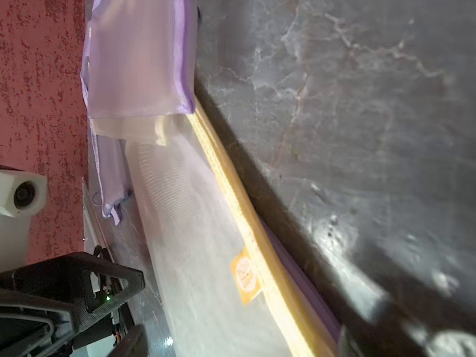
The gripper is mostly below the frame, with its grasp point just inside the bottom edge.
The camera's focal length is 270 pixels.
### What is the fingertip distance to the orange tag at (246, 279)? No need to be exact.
0.05 m.

